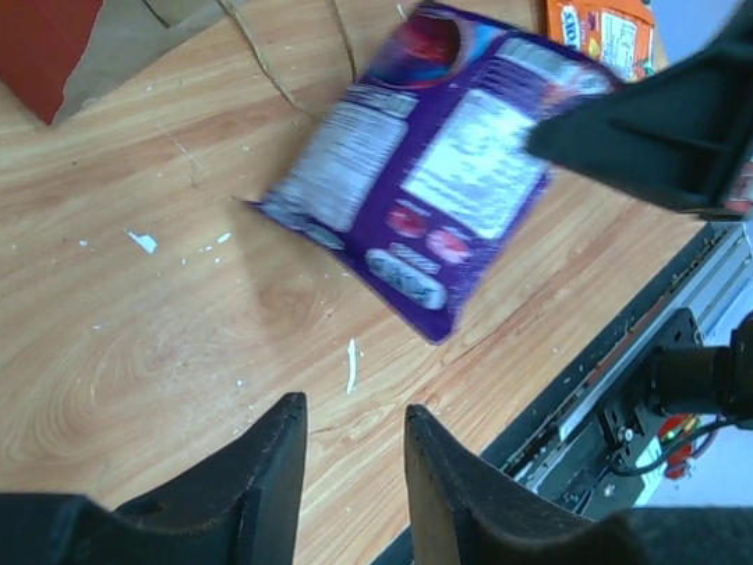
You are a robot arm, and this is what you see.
Question: For the purple packet to reach the orange bag at column 612, row 31, which depth direction relative to the camera is needed: farther or closer?
Answer: farther

Question: Looking at the picture, would you say the orange bag at column 612, row 31 is left or right of the purple packet?
Answer: right

Question: Compared to the orange bag at column 612, row 31, which way vertically is the purple packet in the image, down or up?
Answer: down

